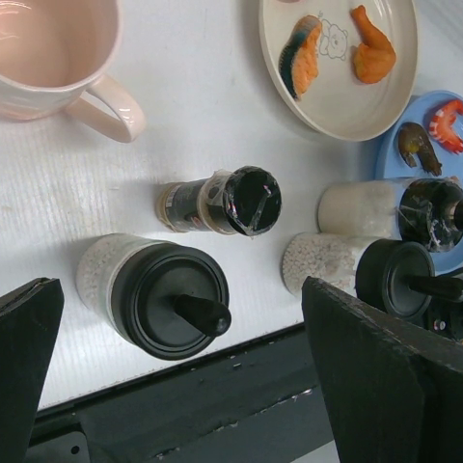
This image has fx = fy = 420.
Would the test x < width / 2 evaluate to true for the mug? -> yes
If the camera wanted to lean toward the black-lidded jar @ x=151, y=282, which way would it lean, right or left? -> left
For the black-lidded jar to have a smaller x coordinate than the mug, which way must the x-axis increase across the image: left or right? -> left
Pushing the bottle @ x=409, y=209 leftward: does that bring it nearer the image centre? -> yes
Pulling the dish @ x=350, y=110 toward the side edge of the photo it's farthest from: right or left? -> left
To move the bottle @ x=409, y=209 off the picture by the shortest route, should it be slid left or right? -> right
